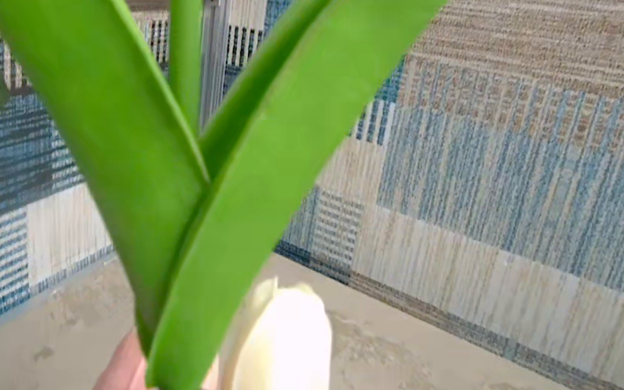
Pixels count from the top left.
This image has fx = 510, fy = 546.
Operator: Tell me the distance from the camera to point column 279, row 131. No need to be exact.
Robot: 8 centimeters.
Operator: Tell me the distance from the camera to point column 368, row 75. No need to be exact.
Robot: 8 centimeters.
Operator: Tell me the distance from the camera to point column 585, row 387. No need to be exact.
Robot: 76 centimeters.
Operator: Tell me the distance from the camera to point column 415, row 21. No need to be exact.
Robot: 8 centimeters.
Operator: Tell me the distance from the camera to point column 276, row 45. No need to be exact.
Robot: 8 centimeters.
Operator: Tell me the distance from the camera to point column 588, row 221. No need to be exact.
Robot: 70 centimeters.
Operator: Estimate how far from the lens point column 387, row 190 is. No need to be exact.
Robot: I'd estimate 79 centimeters.
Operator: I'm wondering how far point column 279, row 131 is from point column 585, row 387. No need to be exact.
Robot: My estimate is 79 centimeters.
